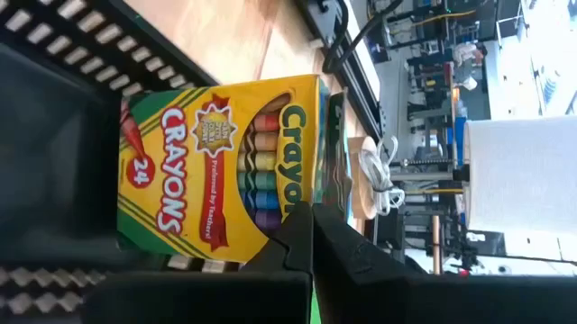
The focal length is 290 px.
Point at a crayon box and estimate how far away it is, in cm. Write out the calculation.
Pixel: (226, 166)
Edge pixels: (214, 259), (222, 86)
Size in the image = √((222 − 214)² + (259 − 86)²) = 173 px
Real size ≈ 7.7 cm
Distance = focal length × real size ÷ size in the image = 290 × 7.7 ÷ 173 = 12.9 cm
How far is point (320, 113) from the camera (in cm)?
12.1
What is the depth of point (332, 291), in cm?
7.5
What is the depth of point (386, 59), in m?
4.012
